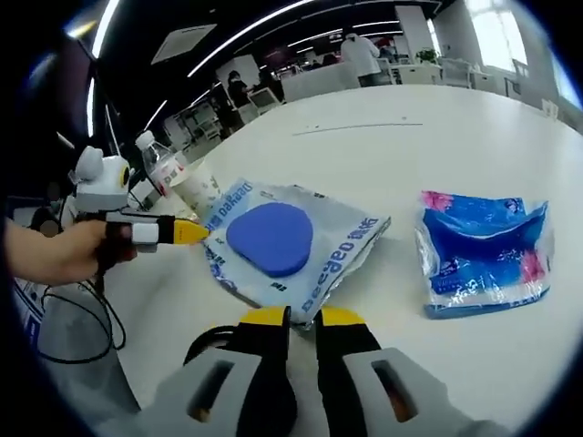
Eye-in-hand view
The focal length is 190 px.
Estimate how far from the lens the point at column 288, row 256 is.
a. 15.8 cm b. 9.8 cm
a
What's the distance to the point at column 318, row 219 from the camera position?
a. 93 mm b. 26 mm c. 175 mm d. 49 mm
c
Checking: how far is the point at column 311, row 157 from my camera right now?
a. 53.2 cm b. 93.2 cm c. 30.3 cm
c
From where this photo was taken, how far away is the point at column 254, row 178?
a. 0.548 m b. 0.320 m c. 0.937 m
b
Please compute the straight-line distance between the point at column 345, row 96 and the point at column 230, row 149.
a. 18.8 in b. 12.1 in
a
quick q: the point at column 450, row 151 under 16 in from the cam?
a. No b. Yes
b
